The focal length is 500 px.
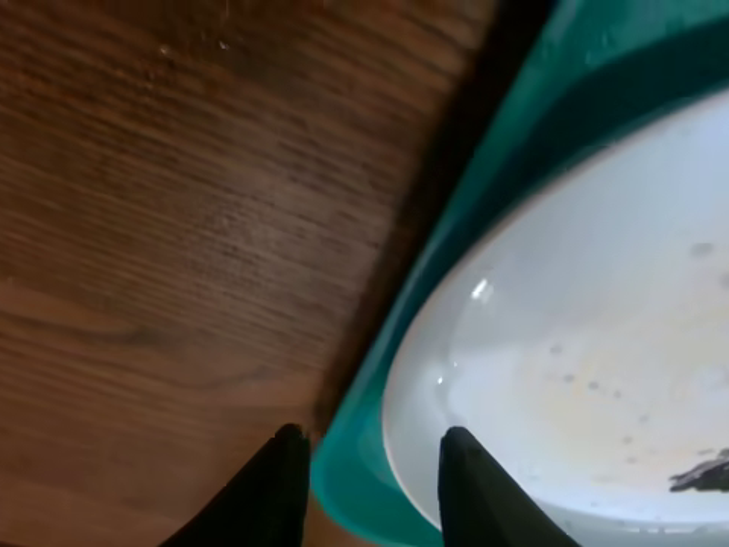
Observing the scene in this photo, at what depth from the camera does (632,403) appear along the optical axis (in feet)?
0.44

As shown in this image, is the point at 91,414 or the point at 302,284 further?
the point at 91,414

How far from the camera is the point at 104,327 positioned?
0.484 feet

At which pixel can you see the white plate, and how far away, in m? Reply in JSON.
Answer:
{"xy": [615, 318], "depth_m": 0.116}

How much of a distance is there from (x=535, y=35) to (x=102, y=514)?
25.1 centimetres

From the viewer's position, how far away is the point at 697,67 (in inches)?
3.35

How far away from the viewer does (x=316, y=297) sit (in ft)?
0.44

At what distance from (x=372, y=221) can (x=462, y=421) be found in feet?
0.23

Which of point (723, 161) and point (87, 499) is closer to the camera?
point (723, 161)

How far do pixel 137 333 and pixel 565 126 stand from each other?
12.8 cm

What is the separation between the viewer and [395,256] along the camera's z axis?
0.12 metres

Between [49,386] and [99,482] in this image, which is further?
[99,482]

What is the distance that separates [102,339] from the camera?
0.494ft

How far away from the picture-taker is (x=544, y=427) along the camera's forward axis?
146mm

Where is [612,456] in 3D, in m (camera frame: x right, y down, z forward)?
(0.078, 0.057, 0.151)

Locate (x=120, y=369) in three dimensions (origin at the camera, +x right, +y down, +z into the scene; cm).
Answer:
(-7.8, 3.1, 15.9)

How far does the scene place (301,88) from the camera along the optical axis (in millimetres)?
100

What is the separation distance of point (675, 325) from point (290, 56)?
0.11 metres
